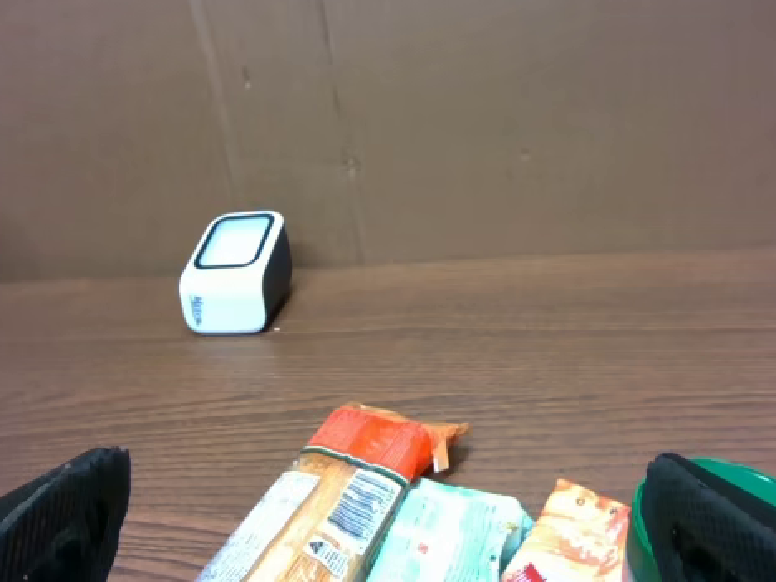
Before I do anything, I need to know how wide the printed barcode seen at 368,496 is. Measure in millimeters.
24 millimeters.
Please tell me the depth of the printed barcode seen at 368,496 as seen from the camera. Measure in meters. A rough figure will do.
0.29 meters.
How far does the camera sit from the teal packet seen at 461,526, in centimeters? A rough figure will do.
27 centimeters.
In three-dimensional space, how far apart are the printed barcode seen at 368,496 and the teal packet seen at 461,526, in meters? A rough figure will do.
0.05 meters.
